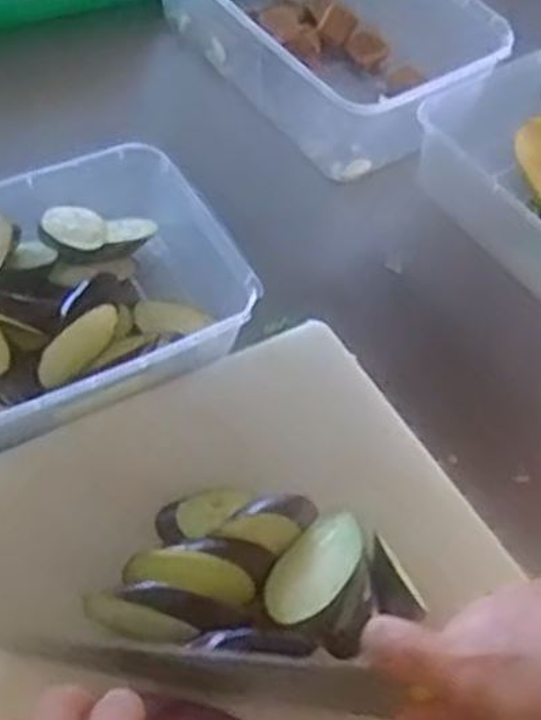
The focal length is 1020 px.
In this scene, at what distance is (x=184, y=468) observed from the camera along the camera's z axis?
0.55 meters

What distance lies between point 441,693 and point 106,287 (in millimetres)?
287

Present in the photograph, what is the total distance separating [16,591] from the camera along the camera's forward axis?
0.49 metres

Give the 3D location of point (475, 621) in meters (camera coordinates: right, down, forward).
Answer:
(0.082, 0.105, 0.417)

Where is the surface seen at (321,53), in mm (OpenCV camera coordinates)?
(39, -235, 788)

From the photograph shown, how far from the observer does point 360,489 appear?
55.2 centimetres

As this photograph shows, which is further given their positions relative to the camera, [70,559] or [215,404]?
[215,404]

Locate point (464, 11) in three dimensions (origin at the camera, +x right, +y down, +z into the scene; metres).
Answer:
(0.137, -0.248, 0.739)

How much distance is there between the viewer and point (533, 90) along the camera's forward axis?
2.412 ft

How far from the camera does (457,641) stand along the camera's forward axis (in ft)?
1.35

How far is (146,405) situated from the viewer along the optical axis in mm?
567

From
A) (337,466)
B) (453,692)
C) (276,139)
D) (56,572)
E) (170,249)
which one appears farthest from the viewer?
(276,139)

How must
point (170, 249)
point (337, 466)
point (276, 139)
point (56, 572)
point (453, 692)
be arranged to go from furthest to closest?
point (276, 139) → point (170, 249) → point (337, 466) → point (56, 572) → point (453, 692)

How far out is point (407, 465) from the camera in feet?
1.83

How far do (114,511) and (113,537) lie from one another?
0.58 inches

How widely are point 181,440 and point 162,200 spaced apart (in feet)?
0.53

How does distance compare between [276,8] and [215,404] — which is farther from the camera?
[276,8]

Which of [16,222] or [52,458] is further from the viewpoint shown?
[16,222]

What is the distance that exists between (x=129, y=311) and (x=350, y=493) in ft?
0.55

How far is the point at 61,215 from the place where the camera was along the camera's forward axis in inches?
23.79

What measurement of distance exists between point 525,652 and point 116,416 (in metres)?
0.26

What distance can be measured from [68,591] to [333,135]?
39.4 cm

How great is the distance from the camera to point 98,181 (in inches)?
24.50
